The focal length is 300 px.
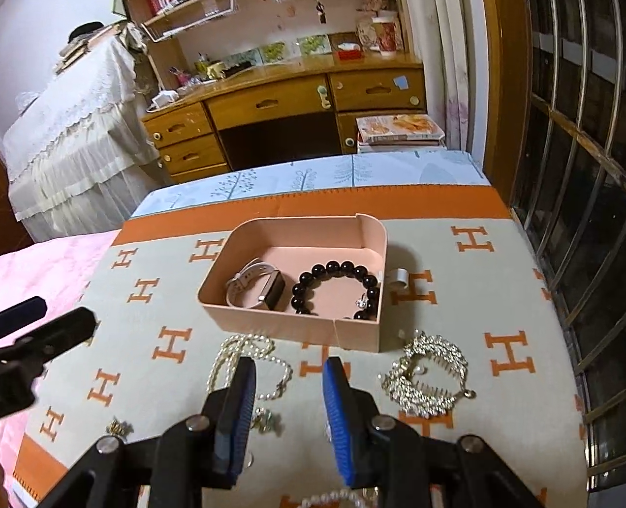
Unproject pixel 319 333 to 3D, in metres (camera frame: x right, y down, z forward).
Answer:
(0.006, 0.068, 0.252)

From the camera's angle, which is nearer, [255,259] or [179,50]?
[255,259]

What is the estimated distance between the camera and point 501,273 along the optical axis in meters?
0.281

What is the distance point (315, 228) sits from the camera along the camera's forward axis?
338mm

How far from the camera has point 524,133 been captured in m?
0.665

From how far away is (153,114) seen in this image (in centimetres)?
108.4

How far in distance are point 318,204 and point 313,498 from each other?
35.6 cm

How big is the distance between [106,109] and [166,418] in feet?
4.792

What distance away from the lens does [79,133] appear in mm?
1105

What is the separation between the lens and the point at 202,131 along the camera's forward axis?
1142 mm

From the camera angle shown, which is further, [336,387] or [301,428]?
[301,428]

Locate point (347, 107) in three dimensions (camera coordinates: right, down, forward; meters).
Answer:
(0.134, -0.540, 1.012)

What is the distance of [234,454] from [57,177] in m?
1.908

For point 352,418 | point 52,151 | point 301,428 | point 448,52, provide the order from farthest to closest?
point 52,151, point 448,52, point 301,428, point 352,418

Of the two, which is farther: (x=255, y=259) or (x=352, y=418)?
(x=255, y=259)

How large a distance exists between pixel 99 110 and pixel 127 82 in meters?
0.190

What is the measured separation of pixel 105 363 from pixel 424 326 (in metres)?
0.369

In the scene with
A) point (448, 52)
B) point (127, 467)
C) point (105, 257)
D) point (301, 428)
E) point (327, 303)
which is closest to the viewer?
point (127, 467)

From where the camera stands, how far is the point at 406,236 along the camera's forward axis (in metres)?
0.347

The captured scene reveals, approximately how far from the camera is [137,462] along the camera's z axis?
5.7 cm

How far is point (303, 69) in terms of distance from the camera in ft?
3.245

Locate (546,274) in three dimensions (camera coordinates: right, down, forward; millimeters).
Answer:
(634, 33, 633)

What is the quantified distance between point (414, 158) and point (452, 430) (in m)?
0.420
